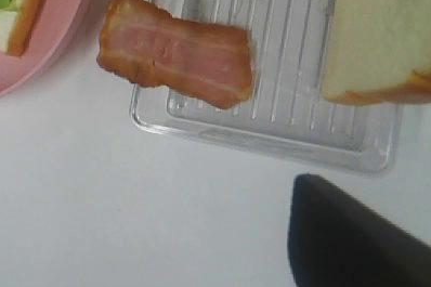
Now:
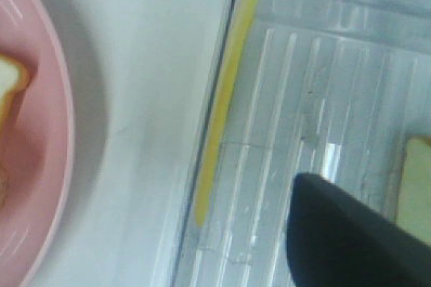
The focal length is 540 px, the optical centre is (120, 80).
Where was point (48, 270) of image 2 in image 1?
[94, 47]
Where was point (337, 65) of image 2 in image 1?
out of view
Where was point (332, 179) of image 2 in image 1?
out of view
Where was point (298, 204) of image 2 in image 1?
on the gripper
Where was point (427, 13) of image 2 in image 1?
out of view
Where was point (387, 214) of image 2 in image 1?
out of view
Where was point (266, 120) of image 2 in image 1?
out of view
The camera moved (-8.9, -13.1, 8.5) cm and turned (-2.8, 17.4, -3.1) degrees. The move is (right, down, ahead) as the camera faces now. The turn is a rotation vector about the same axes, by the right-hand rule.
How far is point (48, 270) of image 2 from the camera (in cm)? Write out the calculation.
Same point in image 1: (94, 47)
Lens distortion: small
With the camera's turn undone = (94, 47) rotated by (2.8, -17.4, 3.1) degrees = (-76, 11)
Shift in y = 11 - 270 = -259 px
Pixels from centre = 11 - 80 = -69 px
Depth = (focal length * move down - pixels from centre * move ahead) / shift = (540 * (-13.1) - (-69) * 8.5) / (-259) = (-7074 - (-586.5)) / (-259) = -6487.5 / (-259) = 25.0 cm
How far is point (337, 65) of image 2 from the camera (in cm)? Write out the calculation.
Same point in image 1: out of view, so can't triangulate
Depth by eye ≈ 24.7 cm
